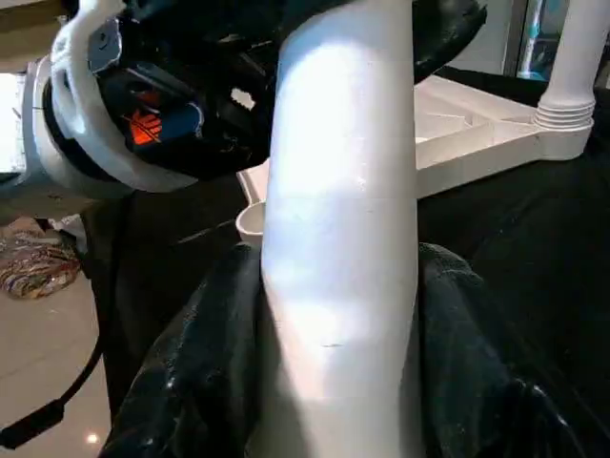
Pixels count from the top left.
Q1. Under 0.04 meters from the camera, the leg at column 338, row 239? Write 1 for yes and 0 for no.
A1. 0

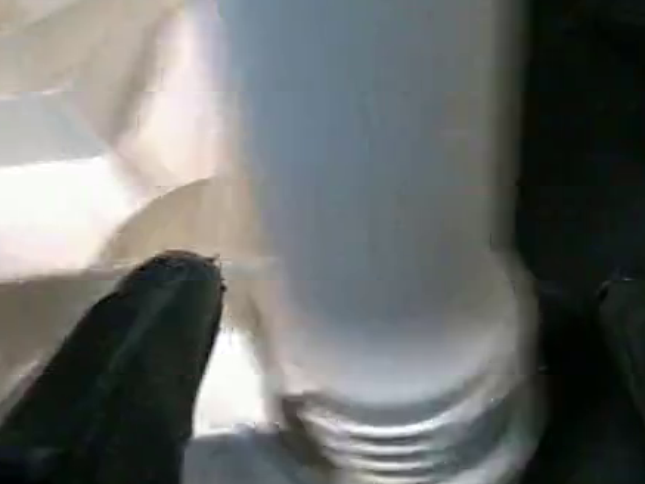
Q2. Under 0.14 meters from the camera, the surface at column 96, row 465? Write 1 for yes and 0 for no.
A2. 1

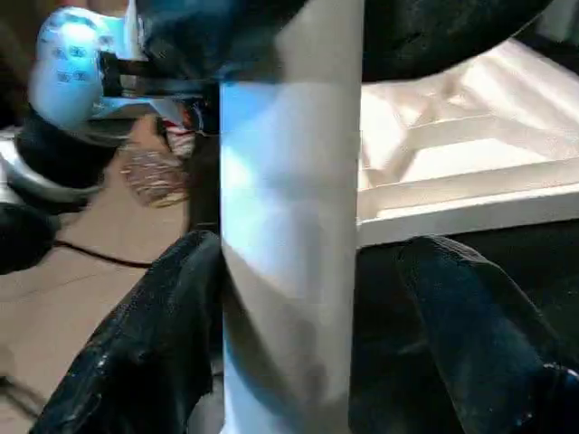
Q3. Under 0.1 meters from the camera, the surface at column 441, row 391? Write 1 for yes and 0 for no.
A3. 0

